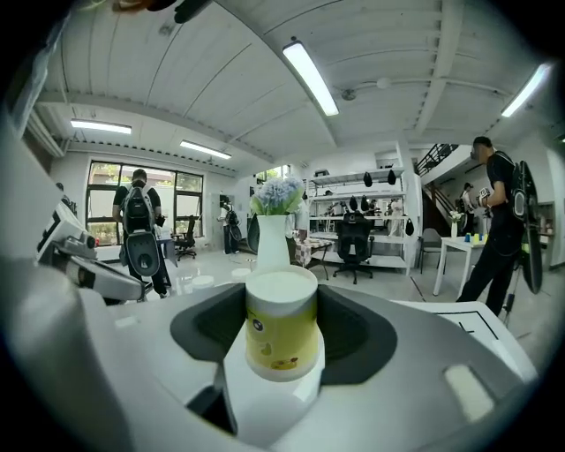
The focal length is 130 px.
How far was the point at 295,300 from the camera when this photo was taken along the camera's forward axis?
0.235 feet

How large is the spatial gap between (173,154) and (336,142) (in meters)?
4.538

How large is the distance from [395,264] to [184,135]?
5085 mm

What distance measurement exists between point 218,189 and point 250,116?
10.557 ft

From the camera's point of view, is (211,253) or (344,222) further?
(211,253)

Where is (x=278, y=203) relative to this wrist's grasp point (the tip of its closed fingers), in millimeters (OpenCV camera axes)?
(-3, -92, 199)

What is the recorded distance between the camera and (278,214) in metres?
0.329

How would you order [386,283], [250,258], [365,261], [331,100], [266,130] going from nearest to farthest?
[331,100] < [386,283] < [365,261] < [266,130] < [250,258]

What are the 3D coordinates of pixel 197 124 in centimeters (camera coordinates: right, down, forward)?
(-167.1, -186.6, 201.4)

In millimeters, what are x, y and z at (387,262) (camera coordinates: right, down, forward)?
(1958, 790, 2049)

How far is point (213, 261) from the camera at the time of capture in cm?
290.3

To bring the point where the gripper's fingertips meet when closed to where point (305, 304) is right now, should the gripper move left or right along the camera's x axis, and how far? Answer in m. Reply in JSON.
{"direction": "right", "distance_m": 0.021}

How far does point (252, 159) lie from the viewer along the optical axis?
400.3cm

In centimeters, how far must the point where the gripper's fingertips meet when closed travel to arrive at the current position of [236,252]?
411.5

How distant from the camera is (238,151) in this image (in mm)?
3352

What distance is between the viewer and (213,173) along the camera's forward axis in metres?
4.412

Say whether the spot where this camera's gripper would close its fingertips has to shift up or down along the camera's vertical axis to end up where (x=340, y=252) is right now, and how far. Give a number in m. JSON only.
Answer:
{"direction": "down", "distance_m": 0.474}

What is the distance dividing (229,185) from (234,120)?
3.117m

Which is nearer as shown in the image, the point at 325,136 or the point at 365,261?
the point at 365,261

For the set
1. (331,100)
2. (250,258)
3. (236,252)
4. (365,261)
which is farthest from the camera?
(236,252)

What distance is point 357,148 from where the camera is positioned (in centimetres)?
280.6

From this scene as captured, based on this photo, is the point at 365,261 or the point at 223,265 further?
the point at 223,265

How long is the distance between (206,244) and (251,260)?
7.059 ft

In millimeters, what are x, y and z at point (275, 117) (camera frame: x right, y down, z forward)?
(-132, -1947, 2171)

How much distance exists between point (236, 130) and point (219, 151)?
2.017 ft

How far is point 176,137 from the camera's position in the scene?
7.560ft

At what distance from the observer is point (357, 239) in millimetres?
1825
